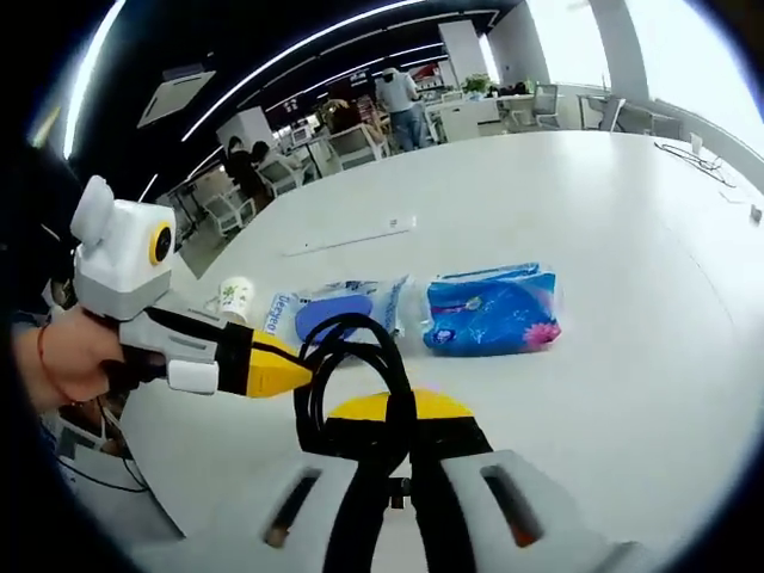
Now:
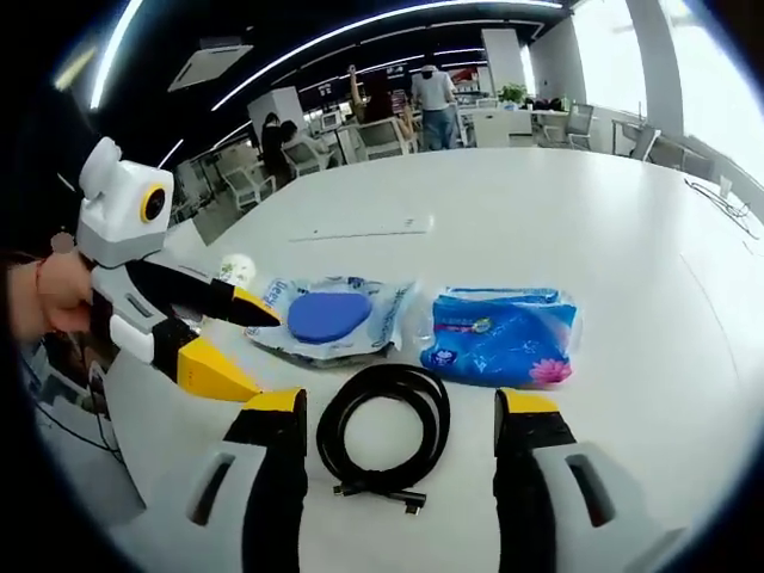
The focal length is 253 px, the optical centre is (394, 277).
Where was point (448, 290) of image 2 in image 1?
[439, 278]
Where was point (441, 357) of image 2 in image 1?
[441, 336]
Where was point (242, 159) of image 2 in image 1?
[218, 185]
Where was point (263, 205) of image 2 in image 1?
[248, 228]
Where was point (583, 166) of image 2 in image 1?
[553, 145]
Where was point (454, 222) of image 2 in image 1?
[435, 217]
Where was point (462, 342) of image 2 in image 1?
[458, 320]
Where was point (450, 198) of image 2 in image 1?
[428, 195]
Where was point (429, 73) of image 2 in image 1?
[389, 76]
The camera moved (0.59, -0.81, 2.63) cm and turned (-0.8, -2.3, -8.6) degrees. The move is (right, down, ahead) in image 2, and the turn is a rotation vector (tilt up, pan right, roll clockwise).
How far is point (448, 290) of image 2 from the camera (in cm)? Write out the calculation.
Same point in image 1: (439, 278)
Lens distortion: small
With the camera's turn undone = (439, 278) rotated by (0.8, 2.3, 8.6) degrees = (449, 282)
Shift in y = 282 - 290 = -8 px, too small to triangulate
Depth by eye ~ 27.9 cm
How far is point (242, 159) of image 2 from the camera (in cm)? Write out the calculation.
Same point in image 1: (218, 185)
Lens distortion: too large to triangulate
Depth by eye ~ 439.6 cm
